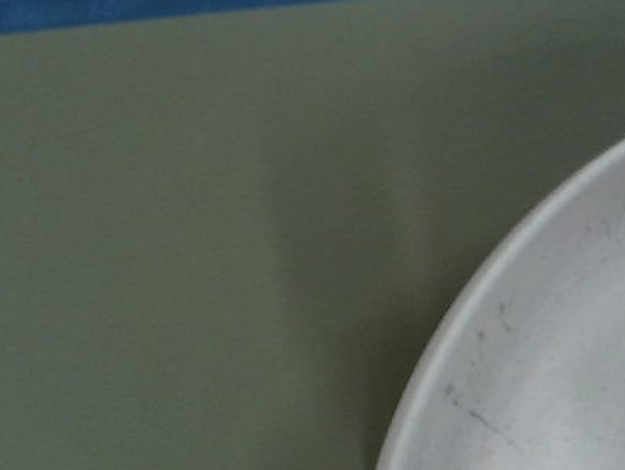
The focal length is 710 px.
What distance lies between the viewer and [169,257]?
181 millimetres

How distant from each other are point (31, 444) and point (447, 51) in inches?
5.88

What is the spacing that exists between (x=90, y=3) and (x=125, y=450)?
0.367 ft

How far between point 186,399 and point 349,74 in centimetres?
9.5

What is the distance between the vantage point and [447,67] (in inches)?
7.72

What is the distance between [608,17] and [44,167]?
162 millimetres

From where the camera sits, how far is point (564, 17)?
0.668ft

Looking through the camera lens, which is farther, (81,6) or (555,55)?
(555,55)

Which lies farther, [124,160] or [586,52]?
[586,52]

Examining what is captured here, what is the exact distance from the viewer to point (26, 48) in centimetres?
17.3

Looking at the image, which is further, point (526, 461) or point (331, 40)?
point (331, 40)

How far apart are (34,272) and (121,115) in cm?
4.5

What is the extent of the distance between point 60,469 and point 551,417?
0.396 ft

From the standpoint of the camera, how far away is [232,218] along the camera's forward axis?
0.184 m

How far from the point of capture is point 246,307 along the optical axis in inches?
7.28

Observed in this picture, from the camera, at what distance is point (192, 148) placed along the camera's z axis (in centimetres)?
18.2

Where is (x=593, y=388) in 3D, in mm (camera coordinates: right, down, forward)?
(68, 37, 173)

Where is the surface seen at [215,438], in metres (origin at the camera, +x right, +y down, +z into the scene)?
(-0.025, 0.053, 0.182)

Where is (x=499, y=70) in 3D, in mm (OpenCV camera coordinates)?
(52, -46, 199)

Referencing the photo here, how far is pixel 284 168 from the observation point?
0.187m

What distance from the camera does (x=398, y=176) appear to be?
19.4 centimetres
